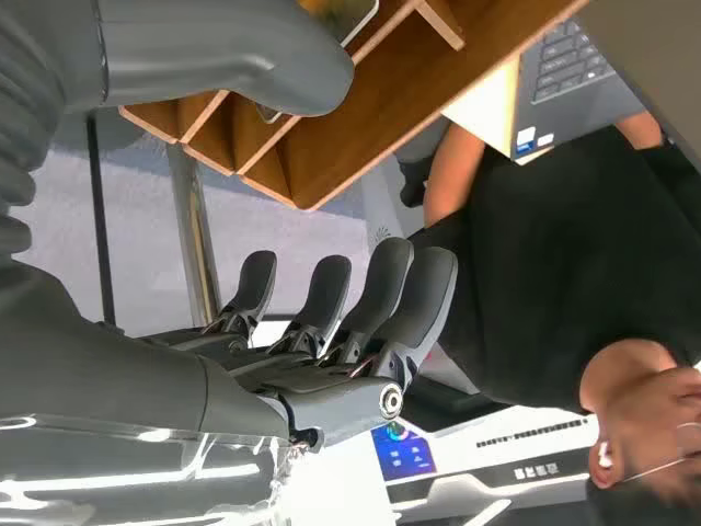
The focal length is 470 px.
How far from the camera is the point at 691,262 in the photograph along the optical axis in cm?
57.9

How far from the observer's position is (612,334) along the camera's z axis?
57.4 cm

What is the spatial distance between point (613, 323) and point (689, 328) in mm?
88

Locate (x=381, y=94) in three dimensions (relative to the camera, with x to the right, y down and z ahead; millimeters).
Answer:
(12, -64, 179)

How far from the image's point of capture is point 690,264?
1.896 feet

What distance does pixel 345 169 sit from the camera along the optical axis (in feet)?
0.618

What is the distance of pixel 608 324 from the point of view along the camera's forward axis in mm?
577

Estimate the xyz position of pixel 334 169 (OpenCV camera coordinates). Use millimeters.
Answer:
(-6, -38, 193)

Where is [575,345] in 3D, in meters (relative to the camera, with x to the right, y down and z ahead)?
(0.283, 0.104, 0.588)

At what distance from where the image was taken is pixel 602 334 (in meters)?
0.577

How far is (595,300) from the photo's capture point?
0.586 m

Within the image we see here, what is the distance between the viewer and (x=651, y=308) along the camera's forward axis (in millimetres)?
572

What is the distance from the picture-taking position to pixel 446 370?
1136 millimetres
